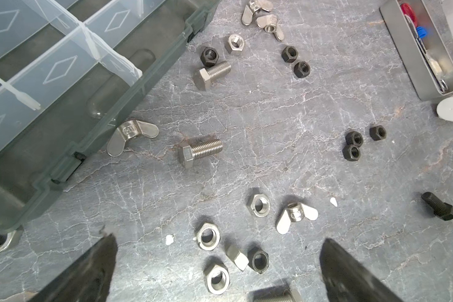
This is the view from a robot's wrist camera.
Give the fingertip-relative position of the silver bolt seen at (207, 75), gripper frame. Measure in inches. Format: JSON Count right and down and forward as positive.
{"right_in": -0.3, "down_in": -1.3, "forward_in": 7.2}
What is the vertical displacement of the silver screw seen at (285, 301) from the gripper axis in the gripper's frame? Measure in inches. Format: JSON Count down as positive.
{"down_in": 6.4}
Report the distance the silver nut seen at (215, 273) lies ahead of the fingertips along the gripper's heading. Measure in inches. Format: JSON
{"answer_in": 2.7}
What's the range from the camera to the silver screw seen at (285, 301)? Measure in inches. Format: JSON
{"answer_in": 8.6}
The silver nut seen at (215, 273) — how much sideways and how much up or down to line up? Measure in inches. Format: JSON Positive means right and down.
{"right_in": 0.0, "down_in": 5.3}
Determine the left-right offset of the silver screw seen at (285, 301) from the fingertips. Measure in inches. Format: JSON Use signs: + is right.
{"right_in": 2.9}
